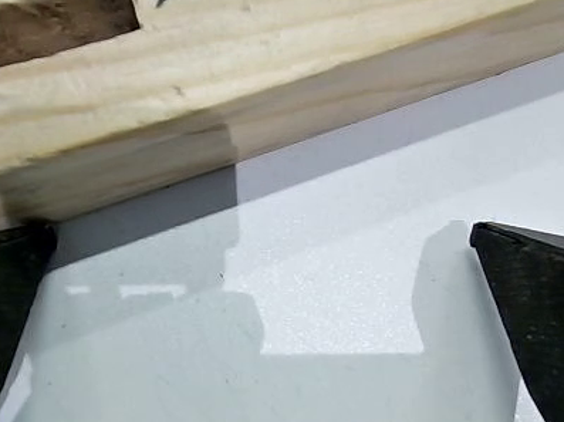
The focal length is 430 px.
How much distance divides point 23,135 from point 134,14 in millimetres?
30

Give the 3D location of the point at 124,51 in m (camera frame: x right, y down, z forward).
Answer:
(-0.027, -0.027, 0.073)

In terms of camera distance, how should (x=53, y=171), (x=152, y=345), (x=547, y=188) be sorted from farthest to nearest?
1. (x=547, y=188)
2. (x=152, y=345)
3. (x=53, y=171)

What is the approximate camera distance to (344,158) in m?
0.112

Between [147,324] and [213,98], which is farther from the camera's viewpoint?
[147,324]

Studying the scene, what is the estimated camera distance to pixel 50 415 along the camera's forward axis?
0.087 meters

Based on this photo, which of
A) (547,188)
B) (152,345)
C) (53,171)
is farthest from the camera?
(547,188)

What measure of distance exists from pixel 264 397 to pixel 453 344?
44 mm

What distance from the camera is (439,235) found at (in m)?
0.109

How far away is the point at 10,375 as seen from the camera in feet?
0.287

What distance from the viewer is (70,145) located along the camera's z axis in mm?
68

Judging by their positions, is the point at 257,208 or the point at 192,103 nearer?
the point at 192,103

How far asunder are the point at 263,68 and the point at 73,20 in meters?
0.037

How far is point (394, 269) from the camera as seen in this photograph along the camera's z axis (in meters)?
0.105

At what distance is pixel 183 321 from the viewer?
9.6 cm

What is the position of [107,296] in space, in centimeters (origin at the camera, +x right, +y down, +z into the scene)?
(-4.0, 1.9, 9.5)

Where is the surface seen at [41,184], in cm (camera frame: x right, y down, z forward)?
(-4.4, -0.5, 7.6)

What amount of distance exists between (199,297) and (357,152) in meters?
0.054

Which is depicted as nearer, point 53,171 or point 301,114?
point 53,171

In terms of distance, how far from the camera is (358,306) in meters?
0.101

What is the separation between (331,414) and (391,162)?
0.204 ft

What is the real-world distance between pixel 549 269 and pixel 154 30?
7.9 cm

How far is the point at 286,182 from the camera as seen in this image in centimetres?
10.8
